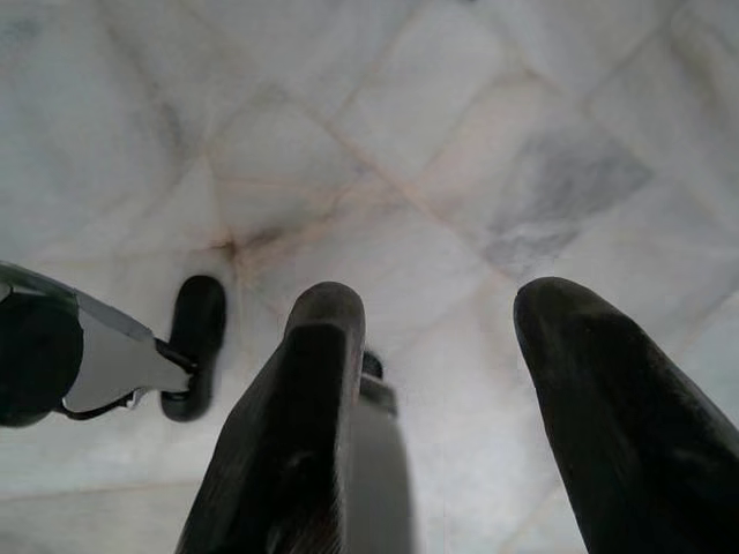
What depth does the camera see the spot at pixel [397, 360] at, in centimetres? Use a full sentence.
Relative to the camera, the spot at pixel [397, 360] sits at a depth of 63 centimetres.

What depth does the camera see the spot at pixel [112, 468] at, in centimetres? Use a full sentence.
Relative to the camera, the spot at pixel [112, 468] sits at a depth of 64 centimetres.

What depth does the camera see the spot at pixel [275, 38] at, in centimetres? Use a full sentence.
Relative to the camera, the spot at pixel [275, 38] sits at a depth of 64 centimetres.

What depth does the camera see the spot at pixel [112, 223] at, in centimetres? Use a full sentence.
Relative to the camera, the spot at pixel [112, 223] sits at a depth of 63 centimetres.

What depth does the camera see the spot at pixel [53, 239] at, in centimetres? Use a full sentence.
Relative to the camera, the spot at pixel [53, 239] sits at a depth of 63 centimetres.

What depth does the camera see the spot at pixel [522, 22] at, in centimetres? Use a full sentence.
Relative to the camera, the spot at pixel [522, 22] sits at a depth of 64 centimetres.

